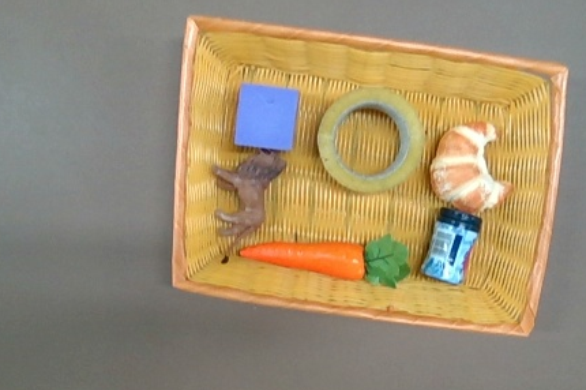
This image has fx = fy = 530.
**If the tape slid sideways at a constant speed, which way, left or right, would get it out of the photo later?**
Left.

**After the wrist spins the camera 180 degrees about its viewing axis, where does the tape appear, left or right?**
Left.

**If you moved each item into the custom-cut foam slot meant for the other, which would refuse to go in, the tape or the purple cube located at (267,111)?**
The tape.

